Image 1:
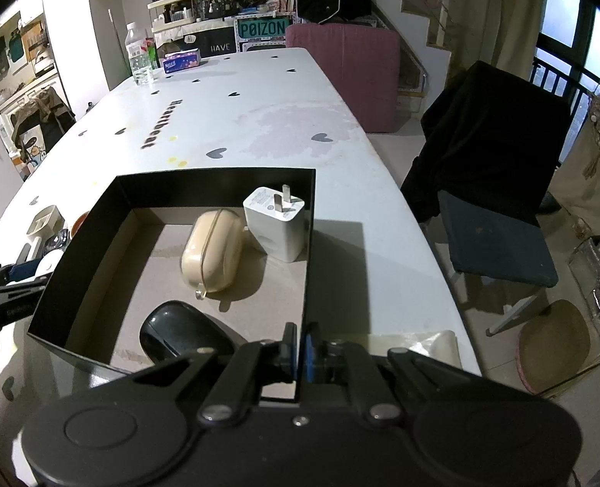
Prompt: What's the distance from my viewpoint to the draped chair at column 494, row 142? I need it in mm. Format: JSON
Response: {"result_mm": 680}

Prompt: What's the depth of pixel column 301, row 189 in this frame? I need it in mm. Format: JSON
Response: {"result_mm": 232}

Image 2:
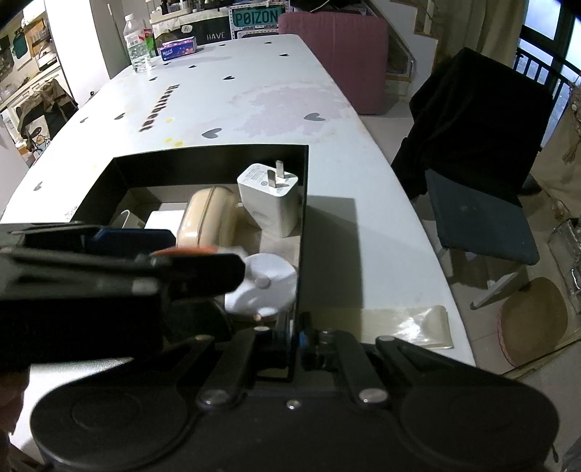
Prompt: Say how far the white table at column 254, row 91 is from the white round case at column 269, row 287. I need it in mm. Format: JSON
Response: {"result_mm": 399}

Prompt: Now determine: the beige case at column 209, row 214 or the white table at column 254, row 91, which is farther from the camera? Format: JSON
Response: {"result": "white table"}

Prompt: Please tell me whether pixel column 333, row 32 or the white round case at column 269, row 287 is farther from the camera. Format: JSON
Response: {"result": "pixel column 333, row 32"}

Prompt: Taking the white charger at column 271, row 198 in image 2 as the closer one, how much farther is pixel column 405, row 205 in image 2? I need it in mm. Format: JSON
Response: {"result_mm": 60}

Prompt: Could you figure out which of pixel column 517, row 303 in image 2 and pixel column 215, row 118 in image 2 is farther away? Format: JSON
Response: {"result": "pixel column 517, row 303 in image 2"}

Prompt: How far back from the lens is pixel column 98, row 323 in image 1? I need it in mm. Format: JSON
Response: {"result_mm": 200}

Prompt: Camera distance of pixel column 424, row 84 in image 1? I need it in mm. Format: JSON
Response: {"result_mm": 1785}

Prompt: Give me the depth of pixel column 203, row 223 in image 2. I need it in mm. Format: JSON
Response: {"result_mm": 189}

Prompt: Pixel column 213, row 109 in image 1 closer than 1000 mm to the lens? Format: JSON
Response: {"result": true}

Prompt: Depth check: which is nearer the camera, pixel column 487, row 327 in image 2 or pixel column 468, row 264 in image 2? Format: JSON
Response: {"result": "pixel column 487, row 327 in image 2"}

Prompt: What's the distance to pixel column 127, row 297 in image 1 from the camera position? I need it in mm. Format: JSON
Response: {"result_mm": 218}

